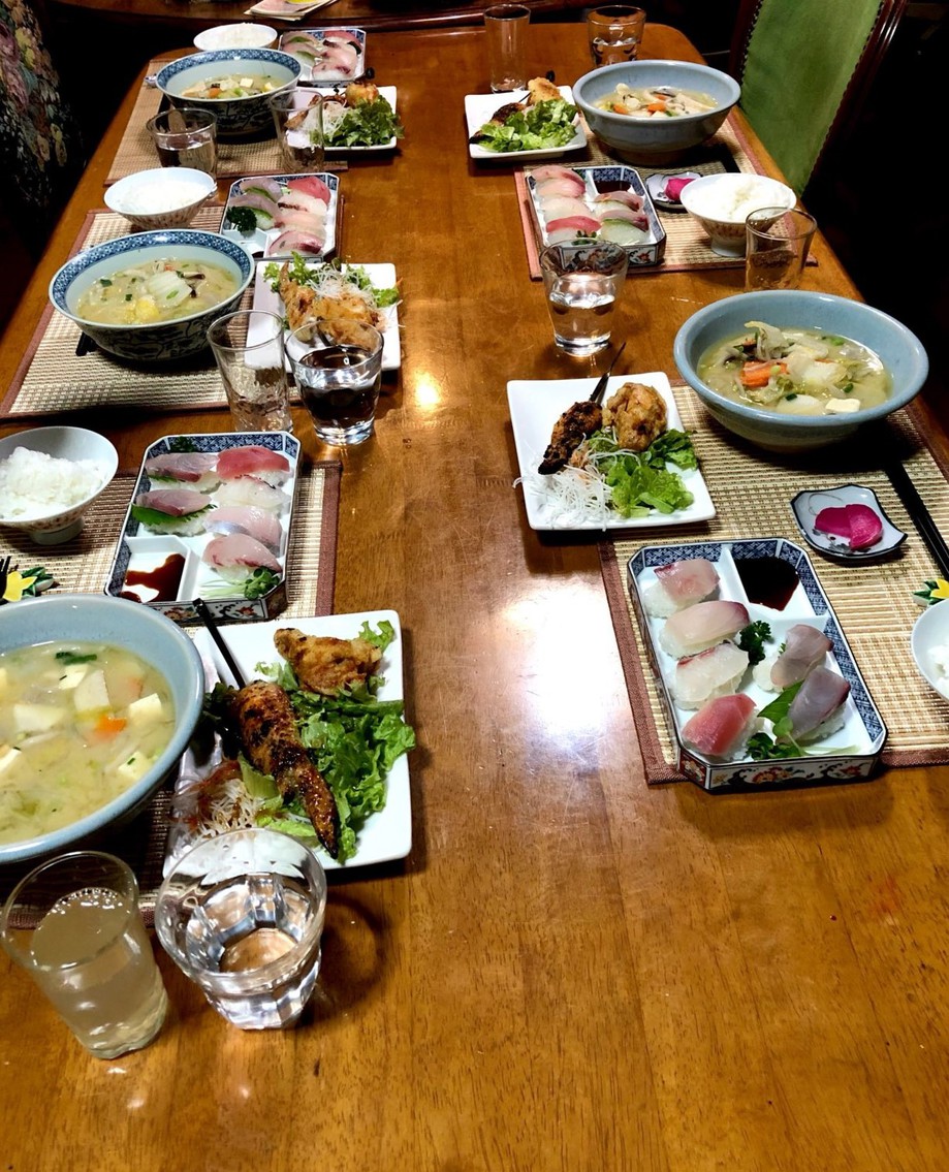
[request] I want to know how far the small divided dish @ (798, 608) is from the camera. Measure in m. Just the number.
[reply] 0.973
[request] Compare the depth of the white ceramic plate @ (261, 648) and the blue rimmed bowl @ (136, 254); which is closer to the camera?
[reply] white ceramic plate
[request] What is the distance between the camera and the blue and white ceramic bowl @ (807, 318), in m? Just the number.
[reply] 1.175
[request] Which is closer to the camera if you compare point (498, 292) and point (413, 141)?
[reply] point (498, 292)
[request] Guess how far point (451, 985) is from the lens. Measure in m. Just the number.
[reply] 0.808
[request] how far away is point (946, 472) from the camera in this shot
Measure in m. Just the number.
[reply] 1.095
